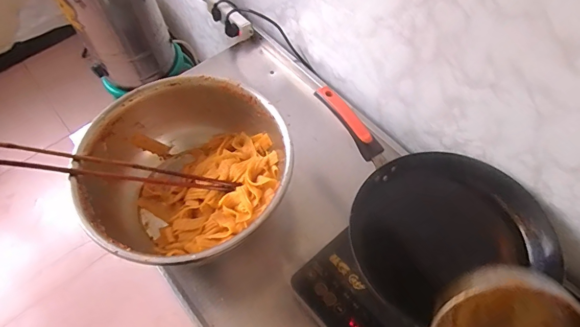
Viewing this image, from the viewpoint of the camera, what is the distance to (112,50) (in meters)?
1.182

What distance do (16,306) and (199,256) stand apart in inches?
49.38

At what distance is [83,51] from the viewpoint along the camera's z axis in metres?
2.078

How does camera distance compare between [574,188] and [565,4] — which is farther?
[574,188]

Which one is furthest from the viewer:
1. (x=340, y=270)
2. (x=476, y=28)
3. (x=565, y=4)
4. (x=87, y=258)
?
(x=87, y=258)

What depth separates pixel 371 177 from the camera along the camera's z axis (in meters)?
0.724

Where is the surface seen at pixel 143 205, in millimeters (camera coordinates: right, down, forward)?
(-315, 90, 858)

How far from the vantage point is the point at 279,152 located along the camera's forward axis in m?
0.825

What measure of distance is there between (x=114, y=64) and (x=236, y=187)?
0.685 m

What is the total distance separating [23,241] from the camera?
5.365 feet

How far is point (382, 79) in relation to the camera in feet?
2.725

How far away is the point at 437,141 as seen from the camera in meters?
0.817

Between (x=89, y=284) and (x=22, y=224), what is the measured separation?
50.1 cm

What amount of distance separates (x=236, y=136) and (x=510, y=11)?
57.4 cm

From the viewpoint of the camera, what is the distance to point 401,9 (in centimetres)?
67.9

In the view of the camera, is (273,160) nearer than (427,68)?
No

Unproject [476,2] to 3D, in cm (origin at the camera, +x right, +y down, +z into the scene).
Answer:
(26.4, -22.8, 56.6)

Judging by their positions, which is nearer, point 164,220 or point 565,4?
point 565,4

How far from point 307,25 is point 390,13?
304mm

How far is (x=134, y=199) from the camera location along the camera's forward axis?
848mm

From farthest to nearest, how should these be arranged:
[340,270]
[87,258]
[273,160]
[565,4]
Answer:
1. [87,258]
2. [273,160]
3. [340,270]
4. [565,4]

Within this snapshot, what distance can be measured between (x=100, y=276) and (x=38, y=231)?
1.438 feet

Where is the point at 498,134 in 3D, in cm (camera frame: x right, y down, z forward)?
(35.7, -4.9, 68.4)
